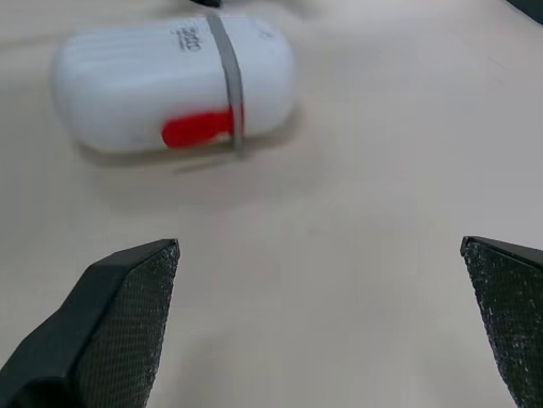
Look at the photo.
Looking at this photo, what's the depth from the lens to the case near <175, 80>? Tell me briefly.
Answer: I'd say 6.8 inches.
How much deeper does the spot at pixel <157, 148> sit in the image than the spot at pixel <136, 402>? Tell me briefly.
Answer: Roughly 4.6 inches farther from the camera.
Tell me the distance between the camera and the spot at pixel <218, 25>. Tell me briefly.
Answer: Roughly 7.9 inches from the viewpoint.
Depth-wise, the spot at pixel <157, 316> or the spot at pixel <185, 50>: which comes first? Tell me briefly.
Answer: The spot at pixel <157, 316>, it seems.
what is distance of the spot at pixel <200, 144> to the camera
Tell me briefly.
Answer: The spot at pixel <200, 144> sits about 7.7 inches away.
